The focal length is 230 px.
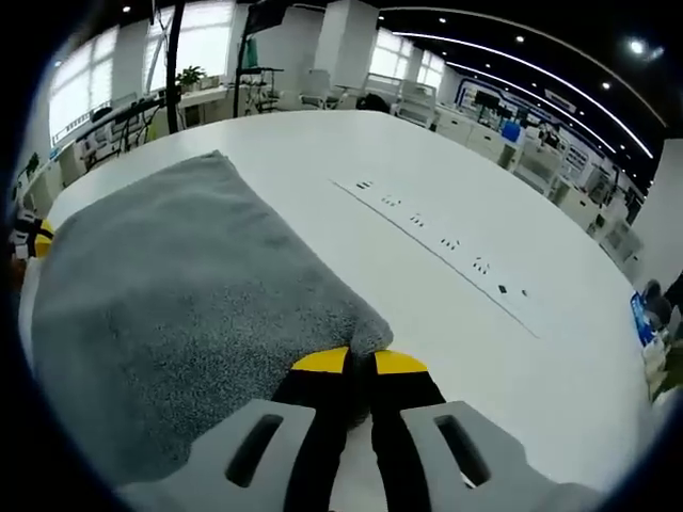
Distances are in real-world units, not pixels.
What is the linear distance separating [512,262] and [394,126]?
1.828ft

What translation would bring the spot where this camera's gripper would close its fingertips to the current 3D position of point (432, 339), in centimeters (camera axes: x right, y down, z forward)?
(4.2, 0.6, 1.0)

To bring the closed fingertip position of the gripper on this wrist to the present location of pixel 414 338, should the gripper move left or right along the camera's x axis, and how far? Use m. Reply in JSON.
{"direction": "right", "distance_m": 0.029}

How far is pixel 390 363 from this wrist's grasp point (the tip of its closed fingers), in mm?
38

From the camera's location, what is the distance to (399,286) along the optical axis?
6.59 inches

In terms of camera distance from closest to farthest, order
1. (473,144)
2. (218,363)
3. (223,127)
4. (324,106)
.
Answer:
(218,363) → (223,127) → (473,144) → (324,106)

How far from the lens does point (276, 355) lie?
0.10 metres

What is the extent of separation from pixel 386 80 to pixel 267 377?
117.29 inches

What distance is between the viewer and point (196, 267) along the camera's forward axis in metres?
0.13

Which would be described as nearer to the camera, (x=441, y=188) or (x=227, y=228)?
(x=227, y=228)

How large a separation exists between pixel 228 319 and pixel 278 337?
3.2 cm

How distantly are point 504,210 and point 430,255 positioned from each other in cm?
23.4

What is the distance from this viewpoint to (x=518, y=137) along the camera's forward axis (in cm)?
204.4

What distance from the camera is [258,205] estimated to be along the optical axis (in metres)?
0.19

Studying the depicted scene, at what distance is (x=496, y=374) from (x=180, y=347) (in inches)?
8.06

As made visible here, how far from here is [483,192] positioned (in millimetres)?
358

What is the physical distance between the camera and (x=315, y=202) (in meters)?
0.23

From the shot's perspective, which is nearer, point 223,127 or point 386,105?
point 223,127

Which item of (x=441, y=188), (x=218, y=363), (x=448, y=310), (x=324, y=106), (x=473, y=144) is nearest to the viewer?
(x=218, y=363)

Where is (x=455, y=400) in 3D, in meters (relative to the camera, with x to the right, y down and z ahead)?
(0.062, 0.093, 0.105)

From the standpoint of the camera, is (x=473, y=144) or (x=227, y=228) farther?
(x=473, y=144)

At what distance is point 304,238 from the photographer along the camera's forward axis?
187 millimetres

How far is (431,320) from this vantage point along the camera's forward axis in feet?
0.49

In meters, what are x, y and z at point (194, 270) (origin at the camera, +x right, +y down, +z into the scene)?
(-0.110, 0.015, 0.128)

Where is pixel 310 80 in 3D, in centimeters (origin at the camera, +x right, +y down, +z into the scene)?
(-63.8, -247.6, 260.8)

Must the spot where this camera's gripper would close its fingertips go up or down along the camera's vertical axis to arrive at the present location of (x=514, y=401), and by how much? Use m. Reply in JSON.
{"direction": "down", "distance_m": 0.054}

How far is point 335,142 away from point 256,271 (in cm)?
33.0
